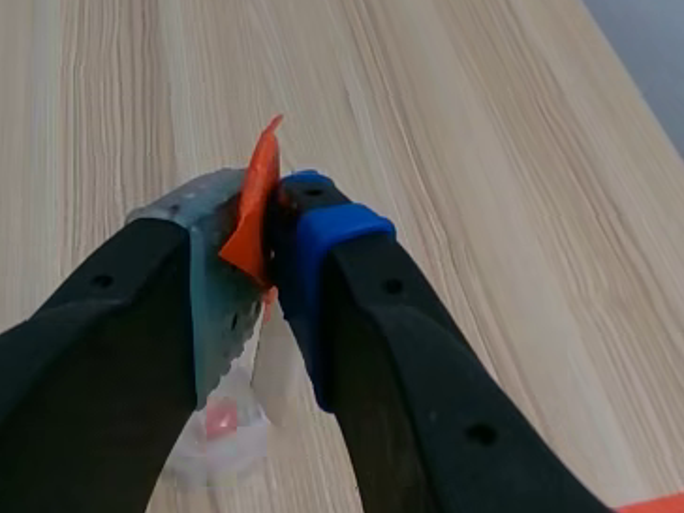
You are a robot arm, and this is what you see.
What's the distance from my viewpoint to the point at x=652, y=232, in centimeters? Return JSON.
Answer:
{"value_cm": 54.4}
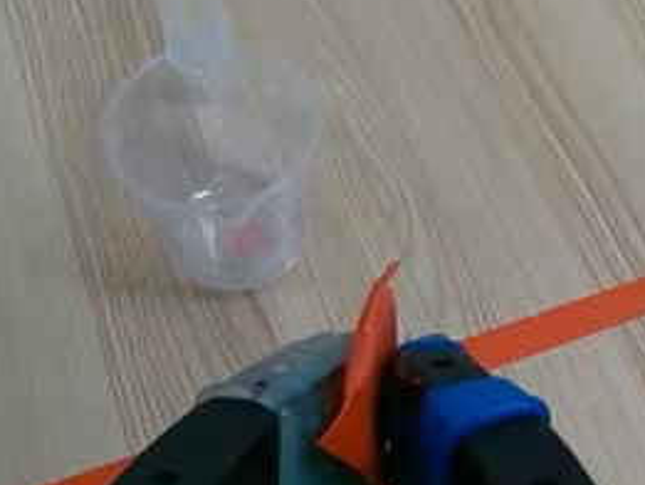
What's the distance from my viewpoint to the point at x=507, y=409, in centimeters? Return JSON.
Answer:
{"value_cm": 10.1}
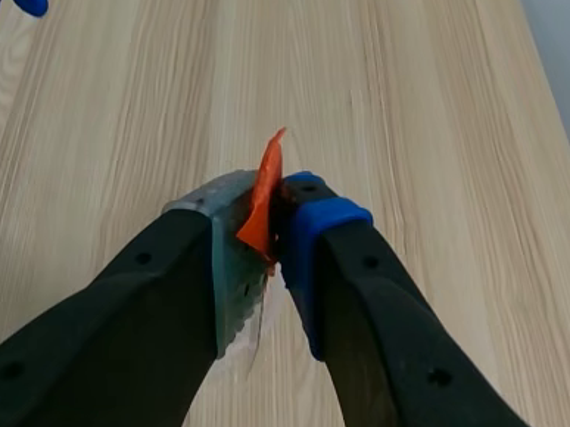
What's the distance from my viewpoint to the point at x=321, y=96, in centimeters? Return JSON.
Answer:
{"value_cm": 57.6}
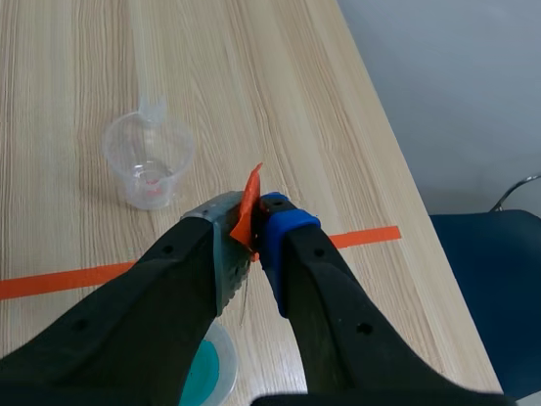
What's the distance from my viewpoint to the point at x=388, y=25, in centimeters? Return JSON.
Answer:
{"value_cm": 86.0}
